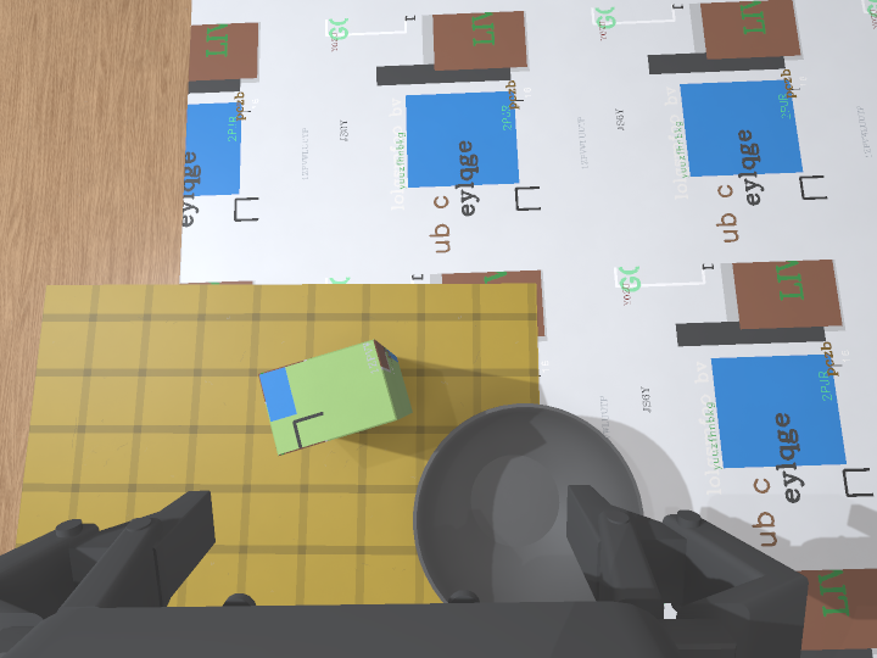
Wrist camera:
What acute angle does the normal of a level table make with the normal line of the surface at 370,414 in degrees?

0°.

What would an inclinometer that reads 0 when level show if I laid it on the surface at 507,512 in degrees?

0°.

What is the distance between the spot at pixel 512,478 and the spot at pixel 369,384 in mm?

166 mm.

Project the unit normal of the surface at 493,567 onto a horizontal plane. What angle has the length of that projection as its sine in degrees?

41°.

